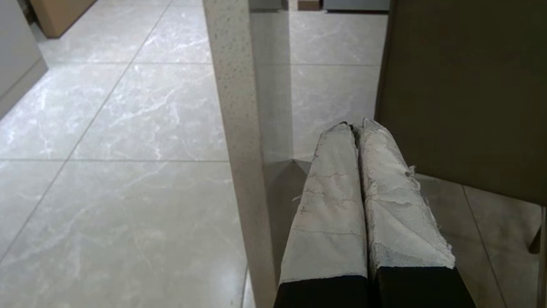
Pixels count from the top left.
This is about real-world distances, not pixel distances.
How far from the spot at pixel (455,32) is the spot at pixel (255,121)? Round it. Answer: Approximately 21cm.
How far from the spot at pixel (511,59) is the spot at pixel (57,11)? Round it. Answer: Approximately 206cm.
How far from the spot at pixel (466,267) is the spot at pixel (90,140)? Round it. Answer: Approximately 119cm.
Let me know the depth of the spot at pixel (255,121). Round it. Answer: Somewhere near 44cm.
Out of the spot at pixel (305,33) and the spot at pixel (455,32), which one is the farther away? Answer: It would be the spot at pixel (305,33).
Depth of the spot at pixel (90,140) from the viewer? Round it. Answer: It's roughly 140cm from the lens.
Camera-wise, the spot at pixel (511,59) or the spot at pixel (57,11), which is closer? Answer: I'd say the spot at pixel (511,59).
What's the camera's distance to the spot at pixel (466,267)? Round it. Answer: 96cm, roughly.
